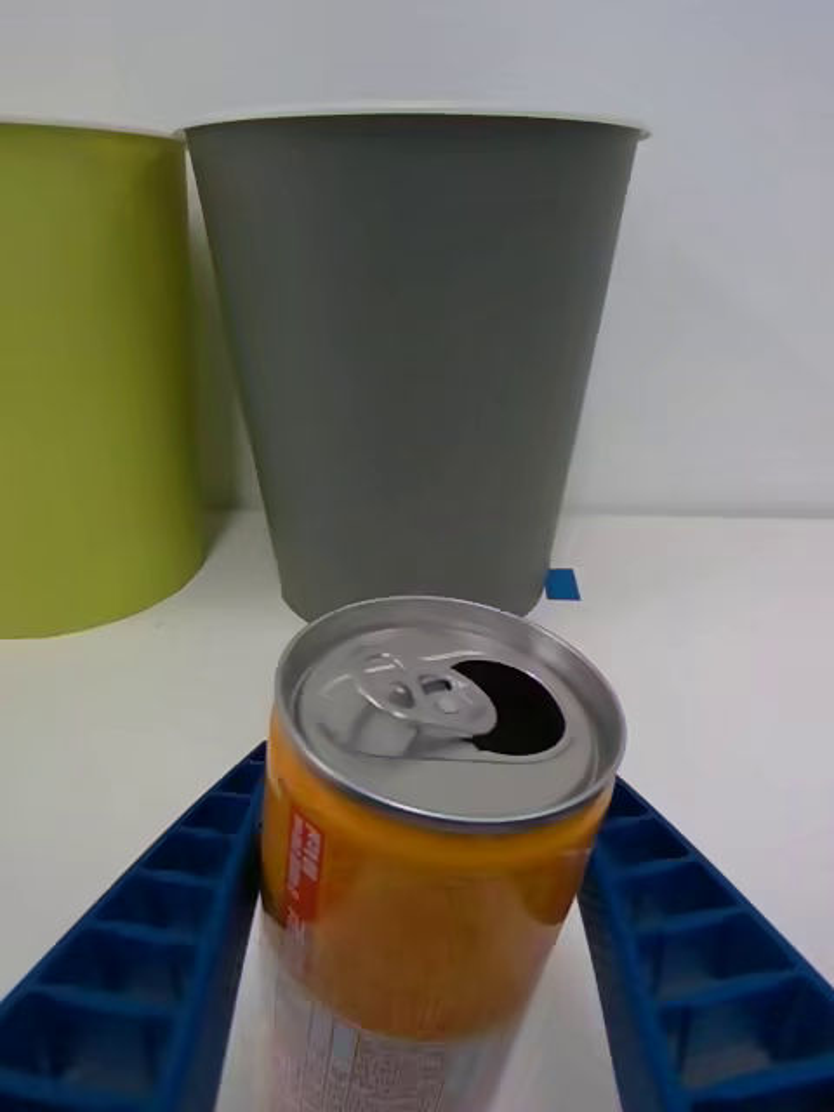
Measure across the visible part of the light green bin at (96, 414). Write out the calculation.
Actual size ~ 22.7 cm
Edge pixels: (101, 131), (101, 621)
Size in the image = 621 - 131 = 490 px
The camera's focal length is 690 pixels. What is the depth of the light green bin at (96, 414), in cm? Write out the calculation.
Distance = focal length * actual size / size in the image = 690 * 22.7 / 490 = 32.0 cm
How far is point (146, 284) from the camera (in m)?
0.314
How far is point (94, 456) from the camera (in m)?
0.324
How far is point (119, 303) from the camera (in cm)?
30.4
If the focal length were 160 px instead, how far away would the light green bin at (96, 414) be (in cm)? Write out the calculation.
Distance = focal length * actual size / size in the image = 160 * 22.7 / 490 = 7.4 cm
